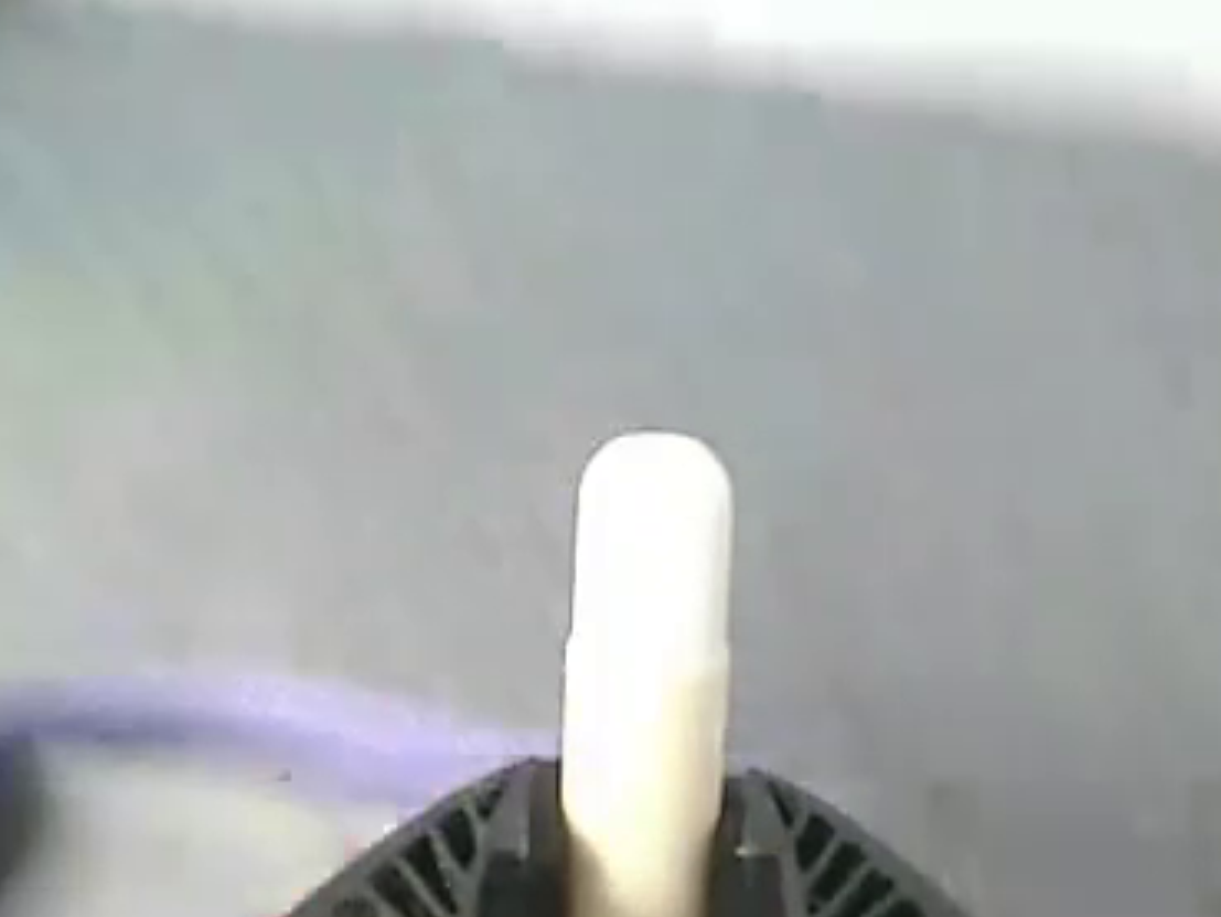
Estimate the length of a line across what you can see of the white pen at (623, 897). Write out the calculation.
True size ≈ 1.1 cm
Edge pixels: (568, 895), (704, 900)
Size in pixels = √((704 − 568)² + (900 − 895)²) = 136 px
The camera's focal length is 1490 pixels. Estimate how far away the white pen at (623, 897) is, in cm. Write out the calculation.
Distance = focal length × true size ÷ size in pixels = 1490 × 1.1 ÷ 136 = 12.1 cm
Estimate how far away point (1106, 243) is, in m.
0.483
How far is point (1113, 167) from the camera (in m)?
0.500
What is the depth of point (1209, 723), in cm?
39.5
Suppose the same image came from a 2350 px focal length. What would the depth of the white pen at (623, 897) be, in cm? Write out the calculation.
Distance = focal length × true size ÷ size in pixels = 2350 × 1.1 ÷ 136 = 19.0 cm
